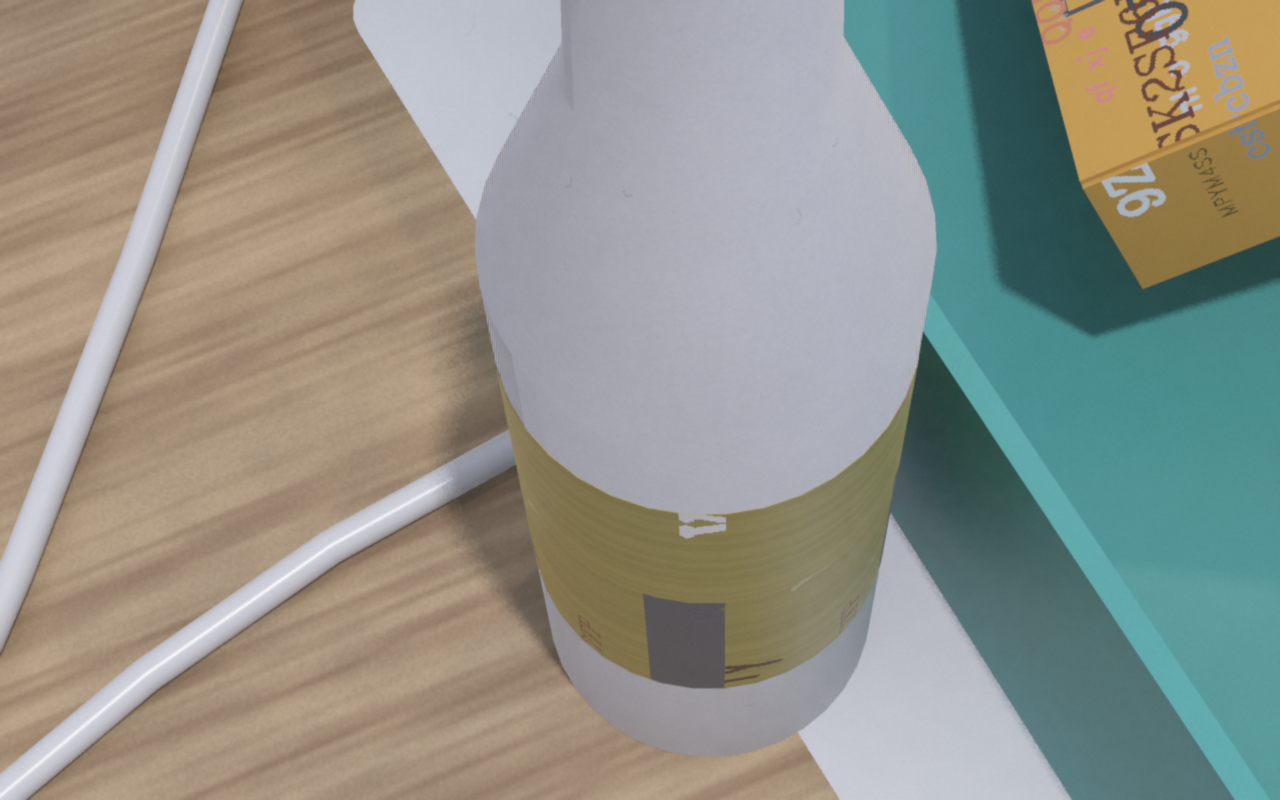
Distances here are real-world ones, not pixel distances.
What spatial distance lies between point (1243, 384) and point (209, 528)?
0.20 meters

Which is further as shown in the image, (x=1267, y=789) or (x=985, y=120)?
(x=985, y=120)

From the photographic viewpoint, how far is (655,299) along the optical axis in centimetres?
25.6

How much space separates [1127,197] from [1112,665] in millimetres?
84

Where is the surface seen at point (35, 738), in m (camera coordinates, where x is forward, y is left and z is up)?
(0.403, 0.111, -0.062)

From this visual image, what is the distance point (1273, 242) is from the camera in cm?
43.5

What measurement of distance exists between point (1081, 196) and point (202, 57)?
0.18 metres

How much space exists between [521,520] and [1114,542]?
11.1 centimetres

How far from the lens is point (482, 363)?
433 mm

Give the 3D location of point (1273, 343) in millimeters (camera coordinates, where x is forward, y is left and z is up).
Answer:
(426, -123, 11)

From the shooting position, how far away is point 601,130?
24.2 cm

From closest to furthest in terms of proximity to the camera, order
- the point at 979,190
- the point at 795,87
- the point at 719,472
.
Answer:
the point at 795,87 < the point at 719,472 < the point at 979,190

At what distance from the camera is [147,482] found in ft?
1.39

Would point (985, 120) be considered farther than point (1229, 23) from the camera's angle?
Yes

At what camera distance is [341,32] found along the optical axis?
46.8 cm

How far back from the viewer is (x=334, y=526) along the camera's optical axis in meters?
0.41

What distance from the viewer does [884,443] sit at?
0.992 ft

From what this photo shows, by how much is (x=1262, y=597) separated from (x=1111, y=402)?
0.05 meters

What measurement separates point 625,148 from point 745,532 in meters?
0.08

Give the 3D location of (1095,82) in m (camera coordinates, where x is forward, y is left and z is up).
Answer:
(0.381, -0.079, 0.055)

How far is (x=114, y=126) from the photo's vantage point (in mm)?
460

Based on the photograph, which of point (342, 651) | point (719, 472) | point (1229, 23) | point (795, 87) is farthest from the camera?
point (342, 651)
